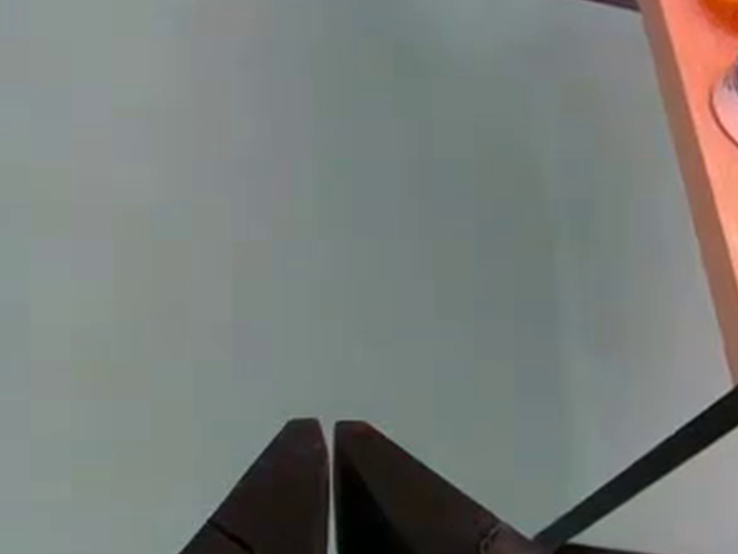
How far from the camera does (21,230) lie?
0.37 meters

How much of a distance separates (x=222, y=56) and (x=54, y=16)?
0.10 meters

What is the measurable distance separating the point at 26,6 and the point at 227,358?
25.3 cm

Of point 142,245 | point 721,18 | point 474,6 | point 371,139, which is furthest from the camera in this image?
point 474,6

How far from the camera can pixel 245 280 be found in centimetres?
39.1

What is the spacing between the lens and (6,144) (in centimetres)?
40.1

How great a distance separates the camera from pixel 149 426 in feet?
1.10

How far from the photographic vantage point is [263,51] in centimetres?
48.8

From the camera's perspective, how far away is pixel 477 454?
0.37m

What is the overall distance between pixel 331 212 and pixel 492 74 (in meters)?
0.17

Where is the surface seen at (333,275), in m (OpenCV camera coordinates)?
(-0.019, 0.000, 0.407)

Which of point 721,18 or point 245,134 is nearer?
point 721,18

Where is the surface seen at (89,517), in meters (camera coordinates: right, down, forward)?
(-0.110, 0.094, 0.307)

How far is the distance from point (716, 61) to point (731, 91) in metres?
0.03

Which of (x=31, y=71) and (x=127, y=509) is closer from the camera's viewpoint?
(x=127, y=509)

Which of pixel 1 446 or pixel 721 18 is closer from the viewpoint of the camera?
pixel 1 446

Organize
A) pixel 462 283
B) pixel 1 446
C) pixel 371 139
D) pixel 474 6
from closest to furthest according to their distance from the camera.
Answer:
pixel 1 446
pixel 462 283
pixel 371 139
pixel 474 6

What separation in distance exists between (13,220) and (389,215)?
189 millimetres

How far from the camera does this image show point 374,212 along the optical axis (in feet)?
1.44

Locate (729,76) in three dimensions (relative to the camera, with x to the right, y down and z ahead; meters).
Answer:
(0.122, -0.068, 0.304)

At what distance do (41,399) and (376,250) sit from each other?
18.0 cm

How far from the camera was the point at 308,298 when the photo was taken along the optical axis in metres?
0.40

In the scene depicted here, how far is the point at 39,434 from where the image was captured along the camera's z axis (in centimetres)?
32.1
